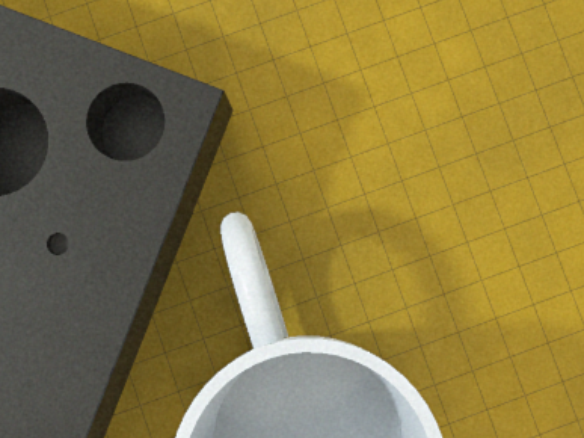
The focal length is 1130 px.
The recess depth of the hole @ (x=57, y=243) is 0.6 cm.
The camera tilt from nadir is 2 deg.
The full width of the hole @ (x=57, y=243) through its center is 0.7 cm.
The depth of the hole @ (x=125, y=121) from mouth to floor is 3.0 cm.
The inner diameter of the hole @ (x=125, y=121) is 2.6 cm.
